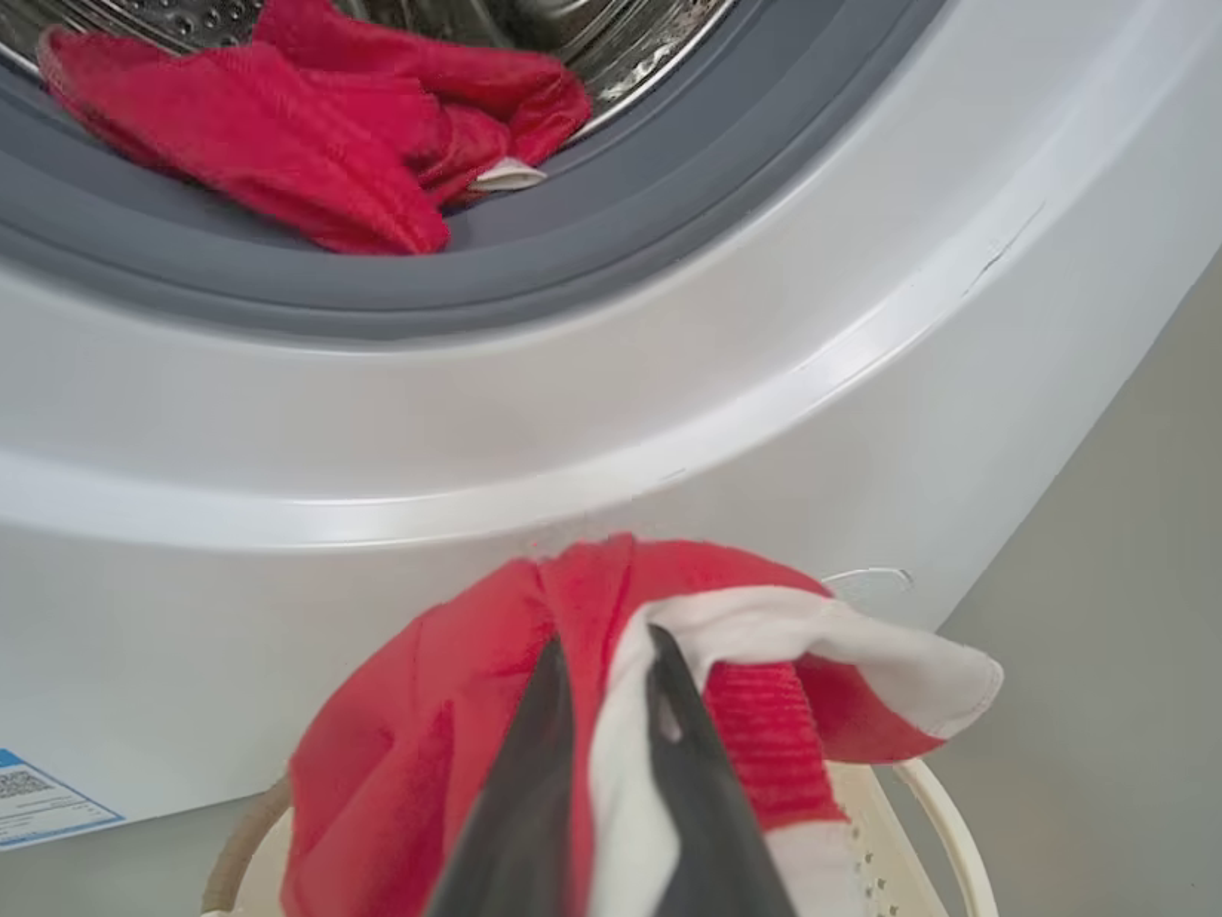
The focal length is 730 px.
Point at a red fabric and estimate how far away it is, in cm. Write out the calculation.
Pixel: (338, 120)
Opposite edges: (38, 51), (491, 165)
Apparent span = sqrt((491 - 38)^2 + (165 - 51)^2) = 467 px
True span: about 14.0 cm
Distance from the camera = focal length * true span / apparent span = 730 * 14.0 / 467 = 21.9 cm
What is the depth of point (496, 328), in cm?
24.3
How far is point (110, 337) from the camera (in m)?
0.20
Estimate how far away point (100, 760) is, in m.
0.34
